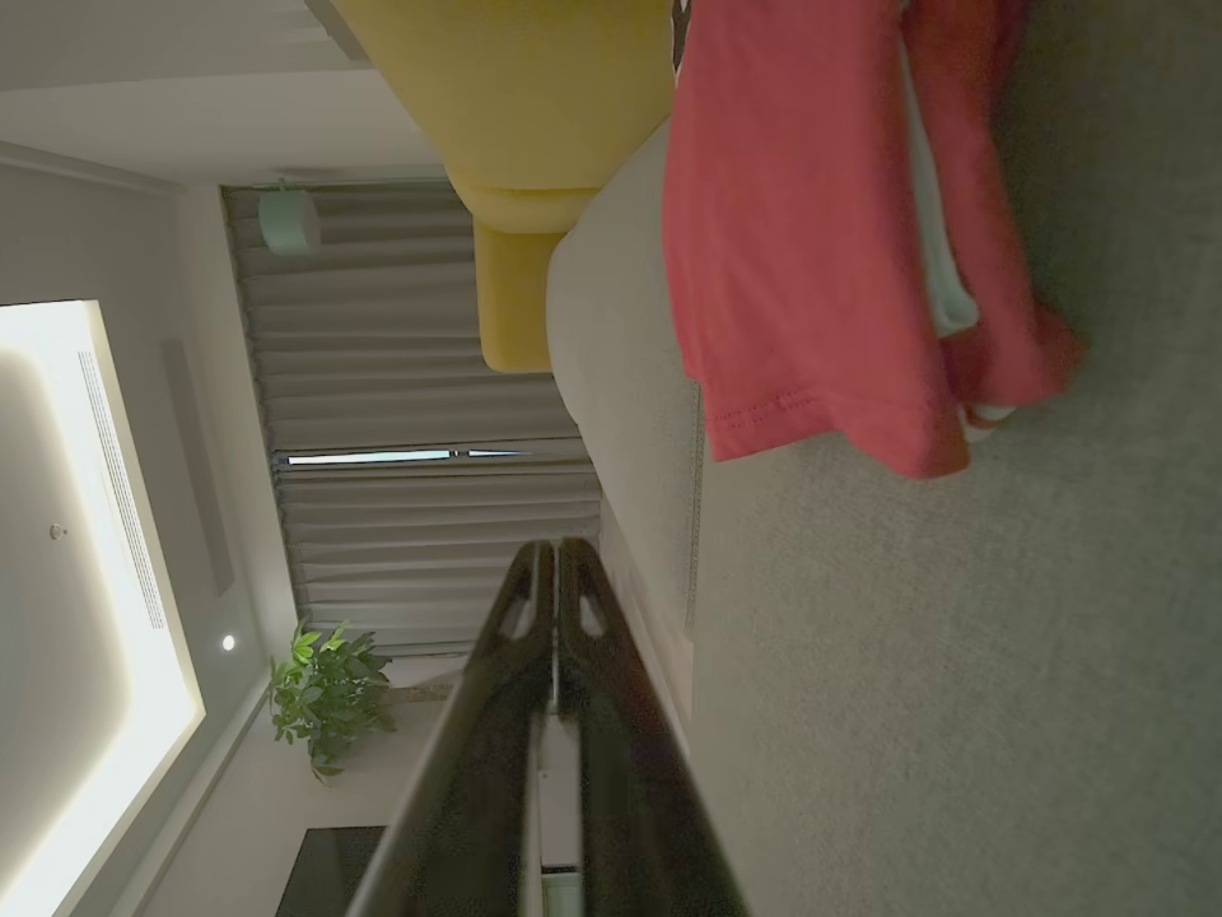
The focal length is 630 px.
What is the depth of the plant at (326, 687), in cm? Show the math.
Physical size ~ 75.8 cm
Edge pixels: (321, 635), (335, 773)
Size in the image = sqrt((335 - 321)**2 + (773 - 635)**2) = 139 px
Depth = focal length * physical size / size in the image = 630 * 75.8 / 139 = 343.6 cm
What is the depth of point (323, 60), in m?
1.505
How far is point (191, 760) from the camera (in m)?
3.332
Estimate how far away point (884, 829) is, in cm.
19.6
